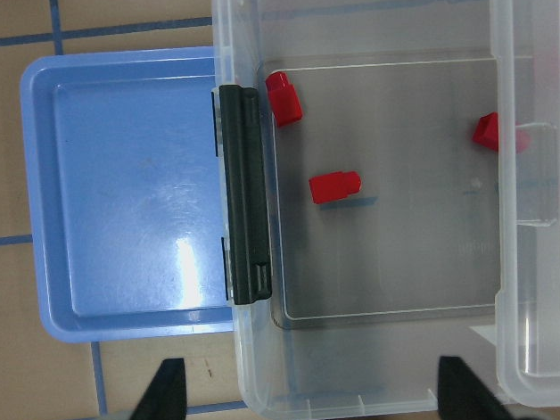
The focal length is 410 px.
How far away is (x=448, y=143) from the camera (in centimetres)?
50.9

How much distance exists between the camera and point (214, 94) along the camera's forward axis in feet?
1.138

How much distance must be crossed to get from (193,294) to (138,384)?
0.435 feet

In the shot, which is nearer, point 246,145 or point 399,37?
point 246,145

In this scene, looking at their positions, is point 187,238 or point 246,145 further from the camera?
point 187,238

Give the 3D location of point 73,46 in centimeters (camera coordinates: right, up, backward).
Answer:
(-25.1, 19.9, -50.3)

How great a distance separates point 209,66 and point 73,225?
253 millimetres

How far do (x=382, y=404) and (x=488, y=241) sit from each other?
26.9cm

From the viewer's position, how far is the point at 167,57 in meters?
0.476

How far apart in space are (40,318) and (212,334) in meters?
0.200

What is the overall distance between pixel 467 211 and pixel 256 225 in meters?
0.304

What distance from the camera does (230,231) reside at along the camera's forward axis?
1.114ft

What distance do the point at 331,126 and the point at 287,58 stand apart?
98 mm

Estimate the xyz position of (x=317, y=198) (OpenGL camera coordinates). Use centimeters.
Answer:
(4.3, 1.3, -47.4)

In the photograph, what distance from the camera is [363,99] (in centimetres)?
50.6

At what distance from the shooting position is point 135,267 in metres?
0.508

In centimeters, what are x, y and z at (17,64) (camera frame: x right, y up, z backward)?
(-31.9, 17.7, -50.2)

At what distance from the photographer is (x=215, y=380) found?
0.515 meters

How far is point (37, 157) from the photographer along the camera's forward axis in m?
0.482

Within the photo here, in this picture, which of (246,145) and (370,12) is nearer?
(246,145)

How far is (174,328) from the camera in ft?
1.609
